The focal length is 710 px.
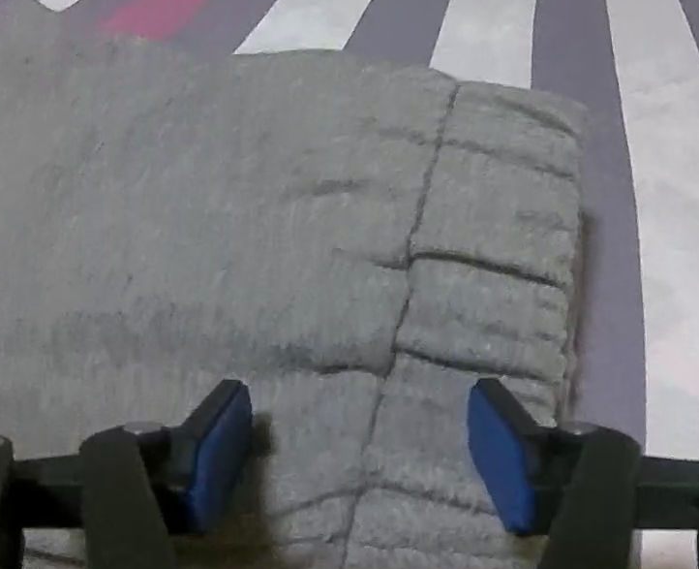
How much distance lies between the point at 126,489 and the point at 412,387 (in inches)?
3.48

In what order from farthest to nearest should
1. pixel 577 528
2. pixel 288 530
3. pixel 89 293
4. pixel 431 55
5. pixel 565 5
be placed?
pixel 565 5
pixel 431 55
pixel 89 293
pixel 288 530
pixel 577 528

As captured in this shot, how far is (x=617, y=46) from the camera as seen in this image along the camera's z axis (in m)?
0.393

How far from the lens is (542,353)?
0.163 meters

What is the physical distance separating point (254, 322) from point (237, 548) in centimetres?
5.6

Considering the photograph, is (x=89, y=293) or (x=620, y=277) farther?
(x=620, y=277)

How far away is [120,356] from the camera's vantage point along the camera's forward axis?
0.172m

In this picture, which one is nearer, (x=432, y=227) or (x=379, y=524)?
(x=379, y=524)

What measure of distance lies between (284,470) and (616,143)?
241mm

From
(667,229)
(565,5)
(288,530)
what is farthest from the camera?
(565,5)

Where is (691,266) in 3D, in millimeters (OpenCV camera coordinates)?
(132, -6, 255)

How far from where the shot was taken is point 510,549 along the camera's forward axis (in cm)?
13.3

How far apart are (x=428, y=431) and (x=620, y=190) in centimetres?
18.4

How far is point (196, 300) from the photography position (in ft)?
0.587

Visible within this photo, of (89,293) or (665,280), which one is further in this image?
(665,280)

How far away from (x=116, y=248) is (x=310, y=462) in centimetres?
9.1

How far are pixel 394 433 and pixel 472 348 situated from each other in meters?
0.030

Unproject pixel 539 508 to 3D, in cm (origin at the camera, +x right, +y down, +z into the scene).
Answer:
(2.8, 3.4, 10.3)

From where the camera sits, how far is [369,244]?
0.193 m

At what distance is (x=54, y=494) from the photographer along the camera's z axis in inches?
3.52

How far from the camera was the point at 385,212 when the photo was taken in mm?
198

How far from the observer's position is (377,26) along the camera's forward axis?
0.403 meters

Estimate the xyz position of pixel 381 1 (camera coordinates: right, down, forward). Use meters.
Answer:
(0.020, -0.179, 0.432)
